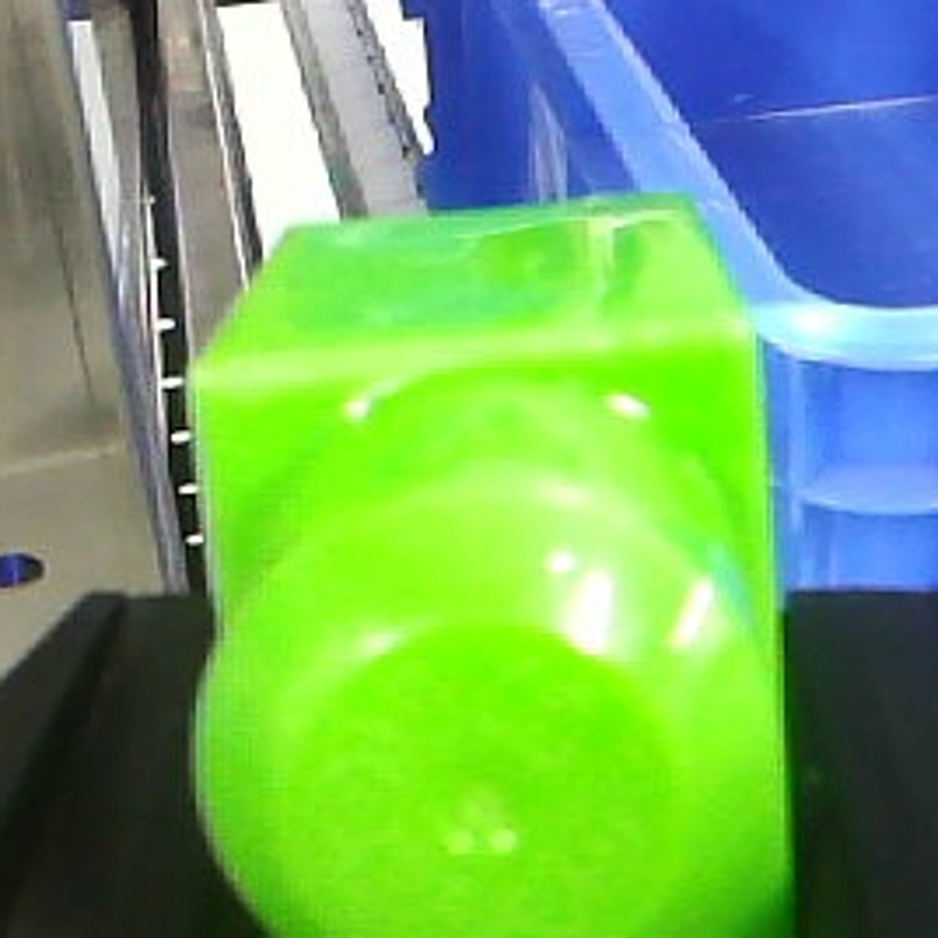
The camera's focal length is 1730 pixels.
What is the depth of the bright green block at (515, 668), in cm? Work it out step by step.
True span ≈ 2.9 cm
Edges: (207, 685), (773, 655)
Span in the image = √((773 − 207)² + (685 − 655)²) = 567 px
Depth = focal length × true span ÷ span in the image = 1730 × 2.9 ÷ 567 = 8.8 cm
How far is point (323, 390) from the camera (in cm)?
9.7
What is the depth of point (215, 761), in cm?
8.7
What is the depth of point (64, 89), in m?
0.236
